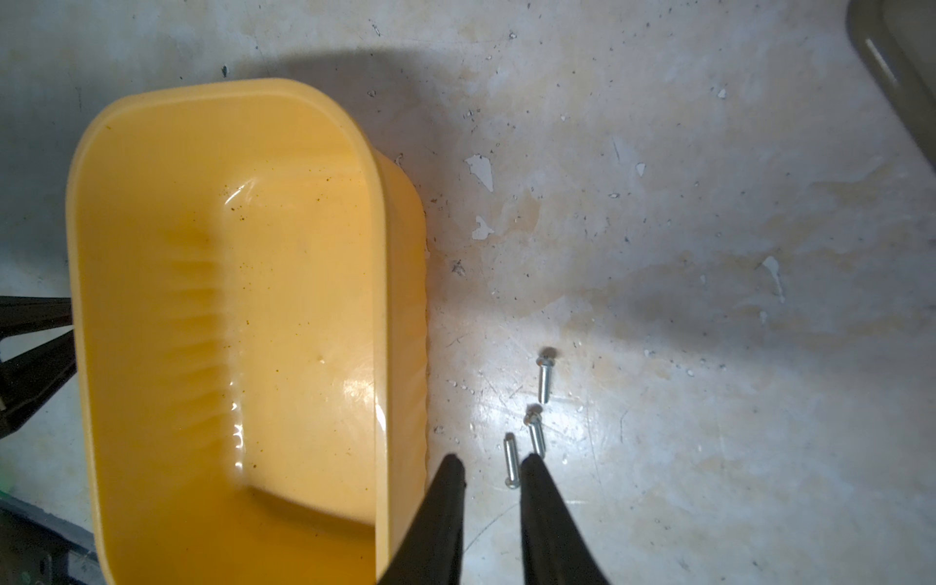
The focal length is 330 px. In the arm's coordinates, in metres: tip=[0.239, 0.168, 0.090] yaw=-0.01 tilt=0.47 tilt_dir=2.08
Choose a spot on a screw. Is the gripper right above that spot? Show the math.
Screw: at (512, 480)
Spot straight below the gripper: (512, 381)
Offset right in the picture ≈ 0.000 m
Offset up in the picture ≈ -0.049 m
Picture right, in the arm's axes = (cos(yaw), sin(yaw)) = (cos(-0.01), sin(-0.01)) = (1.000, -0.010)
Picture up, in the arm's axes = (-sin(yaw), cos(yaw)) = (0.010, 1.000)
Move = offset right × picture right + offset up × picture up = 0.000 × (1.000, -0.010) + (-0.049) × (0.010, 1.000) = (0.000, -0.049) m
Goal = tip + move = (0.239, 0.168) + (0.000, -0.049) = (0.239, 0.119) m
Distance to move = √(0.000² + (-0.049)²) = 0.049 m
Lined up (within 0.02 m)? 0.049 ≥ 0.02, so no
